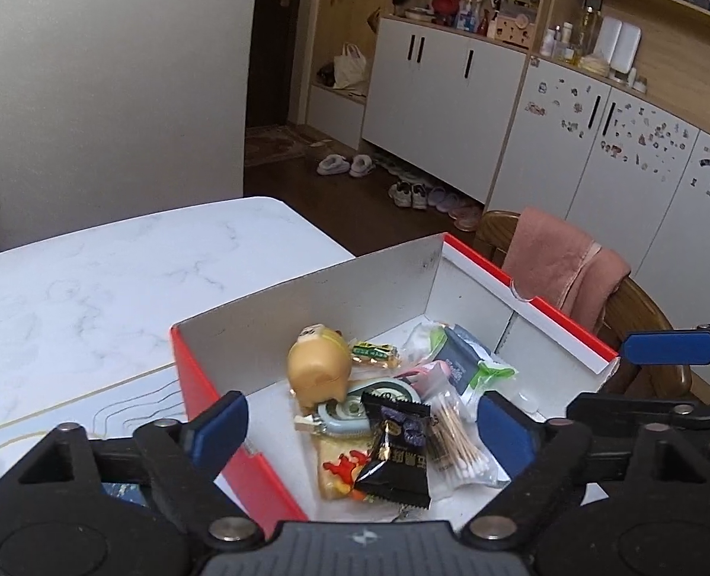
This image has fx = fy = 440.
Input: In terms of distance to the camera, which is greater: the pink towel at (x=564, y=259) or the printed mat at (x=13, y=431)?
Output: The pink towel is further.
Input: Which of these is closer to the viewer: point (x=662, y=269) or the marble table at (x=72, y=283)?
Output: the marble table at (x=72, y=283)
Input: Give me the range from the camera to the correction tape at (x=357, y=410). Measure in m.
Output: Close to 0.332 meters.
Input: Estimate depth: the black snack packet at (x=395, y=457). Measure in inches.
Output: About 11.0 inches.
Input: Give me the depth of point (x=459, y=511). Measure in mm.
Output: Approximately 313 millimeters.
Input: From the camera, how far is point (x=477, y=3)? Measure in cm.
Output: Approximately 208.6 centimeters.
